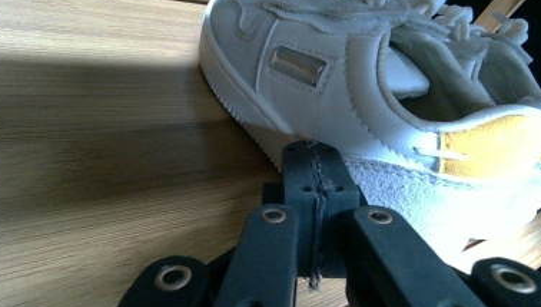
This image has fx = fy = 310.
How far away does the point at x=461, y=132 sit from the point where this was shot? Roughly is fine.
0.10 metres.
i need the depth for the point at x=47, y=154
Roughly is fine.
0.10 metres.
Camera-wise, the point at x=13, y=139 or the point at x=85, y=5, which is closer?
The point at x=13, y=139.
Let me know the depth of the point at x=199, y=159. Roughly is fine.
0.12 metres.
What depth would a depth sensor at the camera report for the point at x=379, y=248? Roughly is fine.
0.06 metres.
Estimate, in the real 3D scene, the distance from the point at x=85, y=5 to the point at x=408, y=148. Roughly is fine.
0.16 metres.
